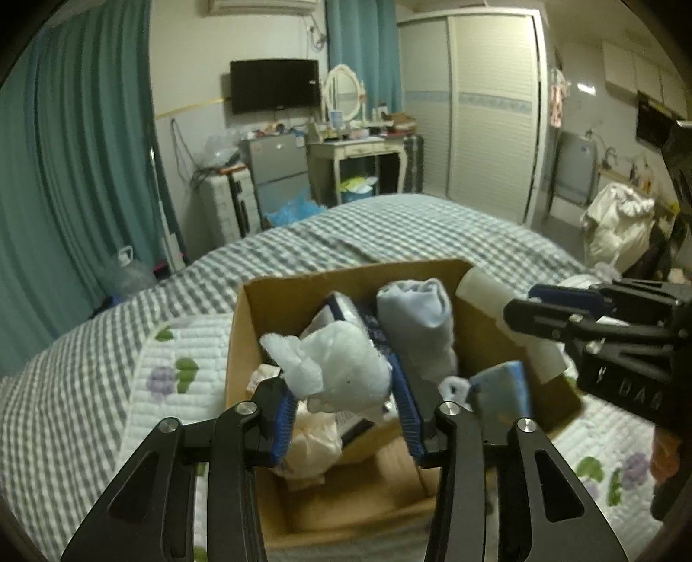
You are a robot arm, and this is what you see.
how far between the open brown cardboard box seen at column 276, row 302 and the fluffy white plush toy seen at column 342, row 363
roughly 14.0 centimetres
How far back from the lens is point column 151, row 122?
roughly 114.7 centimetres
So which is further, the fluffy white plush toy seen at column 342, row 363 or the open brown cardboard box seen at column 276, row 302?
the open brown cardboard box
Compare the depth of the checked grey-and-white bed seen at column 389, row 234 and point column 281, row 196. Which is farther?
point column 281, row 196
